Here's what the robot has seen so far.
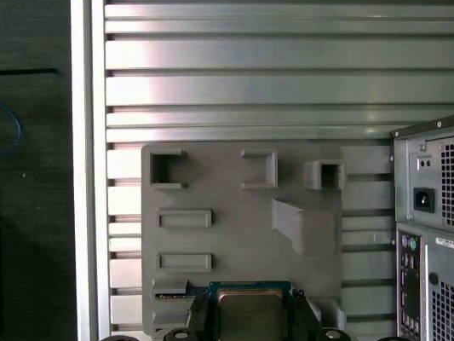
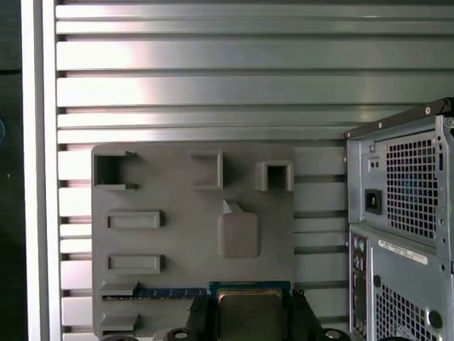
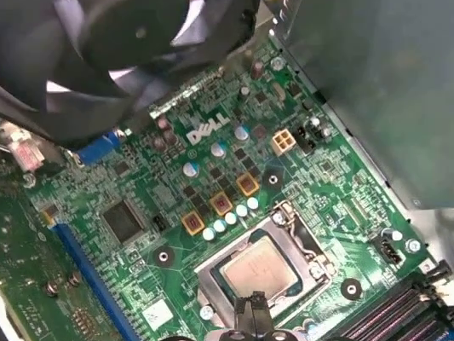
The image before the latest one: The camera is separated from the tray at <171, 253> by 361 millimetres.
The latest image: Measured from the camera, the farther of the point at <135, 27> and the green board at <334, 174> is the green board at <334, 174>.
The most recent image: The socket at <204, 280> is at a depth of 180 millimetres.
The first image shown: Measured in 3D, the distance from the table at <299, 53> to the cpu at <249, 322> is 310 millimetres.
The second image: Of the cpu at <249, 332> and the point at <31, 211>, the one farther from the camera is the point at <31, 211>.
